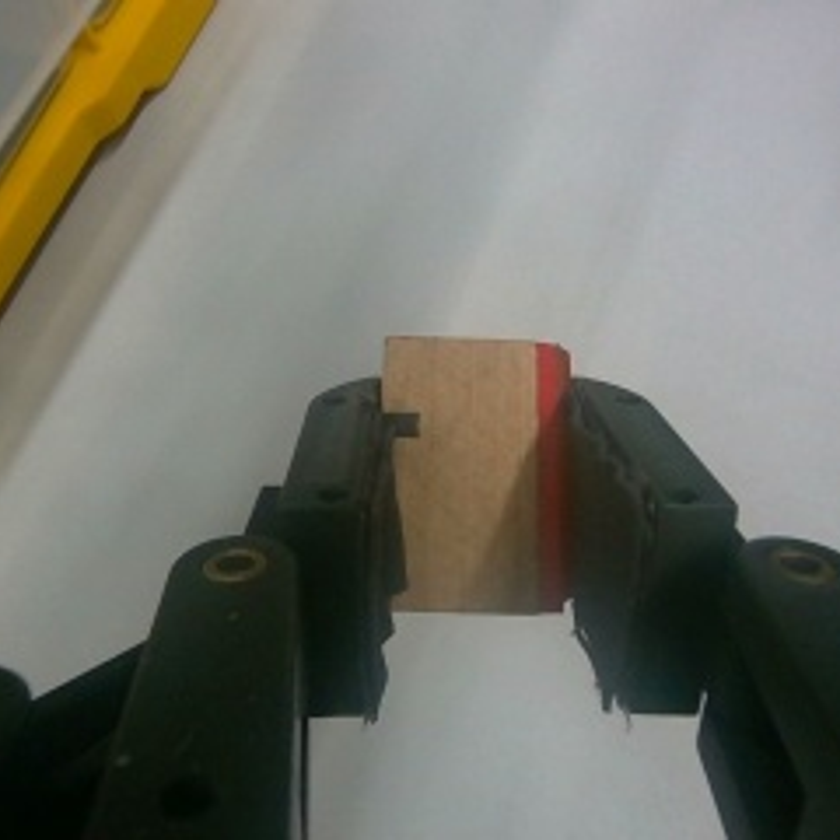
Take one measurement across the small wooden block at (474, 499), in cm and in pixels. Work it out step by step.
Physical size ≈ 3.1 cm
Endpoints: (474, 341), (474, 610)
Size in the image = 610 - 341 = 269 px
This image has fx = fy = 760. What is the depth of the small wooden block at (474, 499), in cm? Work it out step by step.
Distance from the camera = focal length * physical size / size in the image = 760 * 3.1 / 269 = 8.8 cm
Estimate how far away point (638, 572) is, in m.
0.07
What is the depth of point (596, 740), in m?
0.20
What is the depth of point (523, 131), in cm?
25.1
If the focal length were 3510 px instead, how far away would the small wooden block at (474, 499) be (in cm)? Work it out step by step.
Distance from the camera = focal length * physical size / size in the image = 3510 * 3.1 / 269 = 40.4 cm
